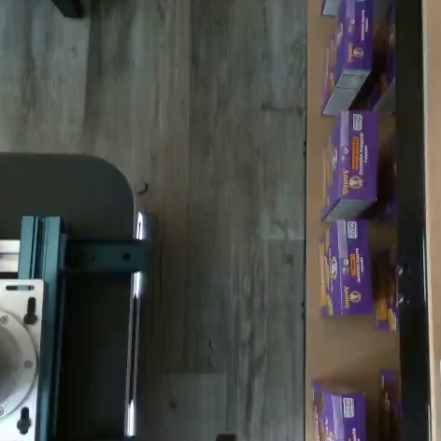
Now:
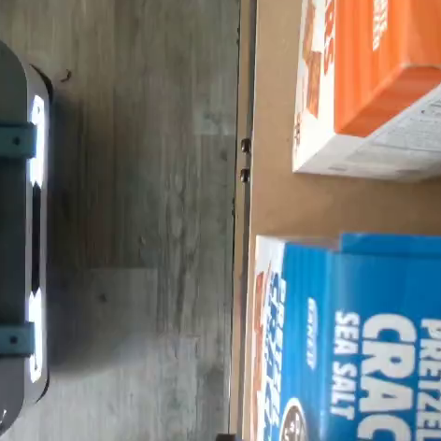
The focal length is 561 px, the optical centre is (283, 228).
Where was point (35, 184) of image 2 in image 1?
[134, 297]
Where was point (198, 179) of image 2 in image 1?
[266, 283]
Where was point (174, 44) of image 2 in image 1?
[243, 157]
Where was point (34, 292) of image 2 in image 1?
[129, 405]
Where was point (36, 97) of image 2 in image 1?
[139, 214]
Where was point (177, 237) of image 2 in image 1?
[246, 341]
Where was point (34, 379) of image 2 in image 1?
out of view
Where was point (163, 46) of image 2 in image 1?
[233, 159]
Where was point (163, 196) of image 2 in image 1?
[233, 300]
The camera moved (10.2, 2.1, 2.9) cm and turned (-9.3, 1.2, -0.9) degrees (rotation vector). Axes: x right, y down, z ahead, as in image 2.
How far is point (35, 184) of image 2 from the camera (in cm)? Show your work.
Same point in image 1: (134, 297)
Lens distortion: small
Corrected for the turn = (134, 297) rotated by (9.3, -1.2, 0.9) degrees = (122, 203)
Parallax in x = 122 − 35 = 87 px
Pixels from centre = 122 − 283 = -161 px
Depth = (focal length × move right − pixels from centre × move ahead) ÷ parallax = (561 × 10.2 − (-161) × 2.9) ÷ 87 = (5722.2 − (-466.9)) ÷ 87 = 6189.1 ÷ 87 = 71.1 cm
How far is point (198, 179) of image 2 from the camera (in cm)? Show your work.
Same point in image 1: (266, 283)
Lens distortion: small
Corrected for the turn = (266, 283) rotated by (9.3, -1.2, 0.9) degrees = (254, 191)
Parallax in x = 254 − 198 = 56 px
Pixels from centre = 254 − 283 = -29 px
Depth = (focal length × move right − pixels from centre × move ahead) ÷ parallax = (561 × 10.2 − (-29) × 2.9) ÷ 56 = (5722.2 − (-84.1)) ÷ 56 = 5806.3 ÷ 56 = 103.7 cm
